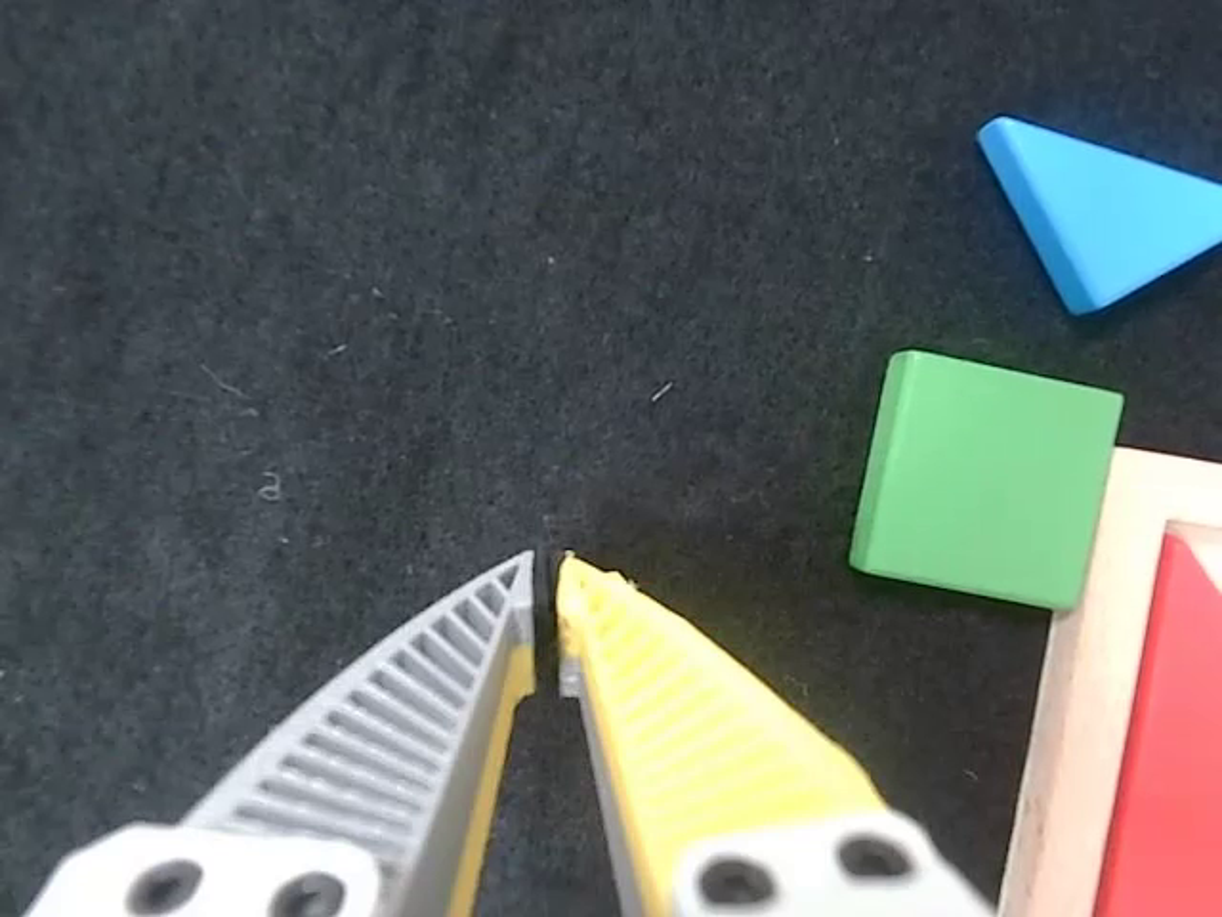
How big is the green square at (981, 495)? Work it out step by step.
Actual size: about 3.4 cm
Edges: (962, 589), (1007, 372)
Size in the image = sqrt((1007 - 962)^2 + (589 - 372)^2) = 222 px
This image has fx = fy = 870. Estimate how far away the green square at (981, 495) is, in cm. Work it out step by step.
Depth = focal length * actual size / size in the image = 870 * 3.4 / 222 = 13.3 cm
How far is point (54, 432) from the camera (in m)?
0.140
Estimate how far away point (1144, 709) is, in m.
0.138
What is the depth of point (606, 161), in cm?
14.3
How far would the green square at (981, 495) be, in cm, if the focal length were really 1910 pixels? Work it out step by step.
Depth = focal length * actual size / size in the image = 1910 * 3.4 / 222 = 29.3 cm
